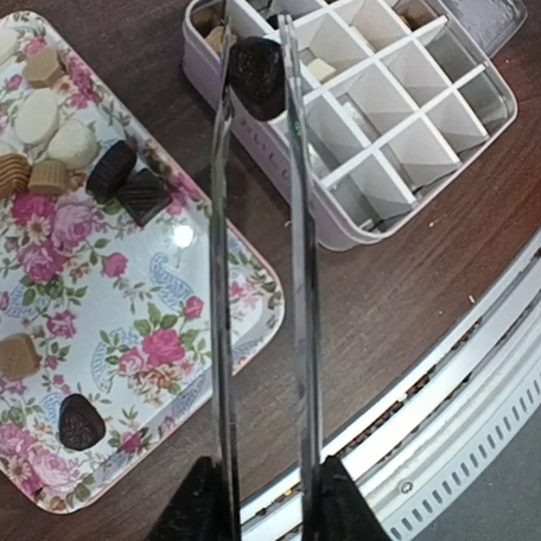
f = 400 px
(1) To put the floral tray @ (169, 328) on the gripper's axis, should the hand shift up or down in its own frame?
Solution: You'd move down.
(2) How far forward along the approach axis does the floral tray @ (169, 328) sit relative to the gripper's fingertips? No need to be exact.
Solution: The floral tray @ (169, 328): 13 cm.
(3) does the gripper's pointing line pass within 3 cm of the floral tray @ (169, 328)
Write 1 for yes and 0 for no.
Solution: 0
